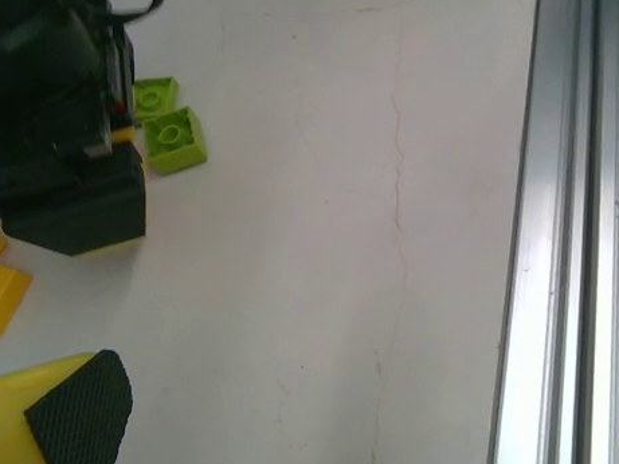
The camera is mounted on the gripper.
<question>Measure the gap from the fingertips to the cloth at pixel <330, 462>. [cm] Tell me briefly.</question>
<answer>I'd need a view that shows the cloth, and this one doesn't.</answer>
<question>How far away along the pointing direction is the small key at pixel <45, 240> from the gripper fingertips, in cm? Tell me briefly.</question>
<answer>No small key in view, so I can't say.</answer>
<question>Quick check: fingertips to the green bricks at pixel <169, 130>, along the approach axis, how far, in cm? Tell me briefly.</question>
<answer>24.6 cm forward.</answer>
